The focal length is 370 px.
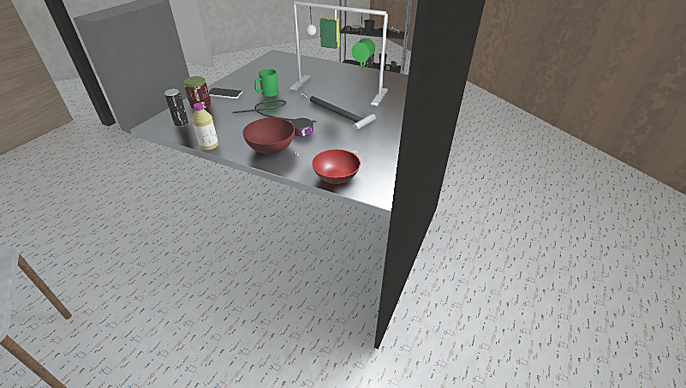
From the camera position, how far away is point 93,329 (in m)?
1.63

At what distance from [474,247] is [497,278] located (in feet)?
0.70

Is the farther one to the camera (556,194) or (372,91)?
(556,194)

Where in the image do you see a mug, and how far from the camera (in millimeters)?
(363, 50), 1527 millimeters

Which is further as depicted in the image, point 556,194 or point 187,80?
point 556,194

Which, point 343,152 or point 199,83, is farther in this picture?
point 199,83

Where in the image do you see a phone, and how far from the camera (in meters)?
[224, 92], 1.638 meters

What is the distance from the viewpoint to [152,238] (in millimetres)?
2041

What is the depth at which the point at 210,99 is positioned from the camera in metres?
1.55

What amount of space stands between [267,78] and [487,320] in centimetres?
144.8

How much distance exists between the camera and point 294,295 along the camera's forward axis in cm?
176.6

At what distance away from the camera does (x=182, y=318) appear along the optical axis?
5.488 feet

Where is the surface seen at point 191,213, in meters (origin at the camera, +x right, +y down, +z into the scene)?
(-0.897, 0.117, 2.194)

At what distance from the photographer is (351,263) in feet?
6.30

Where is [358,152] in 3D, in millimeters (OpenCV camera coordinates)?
(54, -144, 1304)

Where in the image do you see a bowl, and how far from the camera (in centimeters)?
(269, 134), 135.8 centimeters

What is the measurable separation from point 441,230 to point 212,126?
1374mm

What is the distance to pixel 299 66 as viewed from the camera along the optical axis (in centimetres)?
167.5

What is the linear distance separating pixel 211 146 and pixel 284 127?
267 mm

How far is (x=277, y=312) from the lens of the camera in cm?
169.9
